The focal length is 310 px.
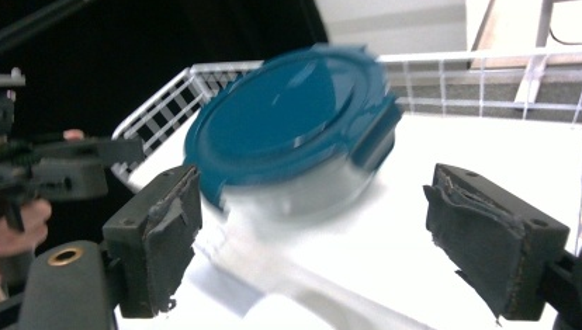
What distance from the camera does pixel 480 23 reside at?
1.753 m

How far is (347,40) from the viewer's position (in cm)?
185.9

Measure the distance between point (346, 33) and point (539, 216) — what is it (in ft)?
6.421

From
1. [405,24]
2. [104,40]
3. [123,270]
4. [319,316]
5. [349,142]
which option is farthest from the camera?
[405,24]

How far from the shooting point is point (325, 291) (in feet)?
1.228

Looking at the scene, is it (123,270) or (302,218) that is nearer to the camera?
(123,270)

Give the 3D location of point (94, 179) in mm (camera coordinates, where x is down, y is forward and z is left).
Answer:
(9, 200, 130)

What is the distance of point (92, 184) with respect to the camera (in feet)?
0.654

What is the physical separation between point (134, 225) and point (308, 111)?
0.467ft

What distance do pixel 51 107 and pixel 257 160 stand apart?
1.084 metres

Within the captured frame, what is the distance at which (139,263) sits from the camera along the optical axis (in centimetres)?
6.7

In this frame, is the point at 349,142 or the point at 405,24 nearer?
the point at 349,142

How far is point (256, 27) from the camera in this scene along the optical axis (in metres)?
1.446

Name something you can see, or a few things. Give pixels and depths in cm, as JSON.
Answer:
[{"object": "container", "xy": [293, 128], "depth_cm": 18.6}]

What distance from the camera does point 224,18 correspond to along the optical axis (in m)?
1.345

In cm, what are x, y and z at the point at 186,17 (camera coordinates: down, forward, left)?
(-60.0, 122.9, 42.6)

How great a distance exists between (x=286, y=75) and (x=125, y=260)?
19.7 centimetres

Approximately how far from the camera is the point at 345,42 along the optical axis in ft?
6.191
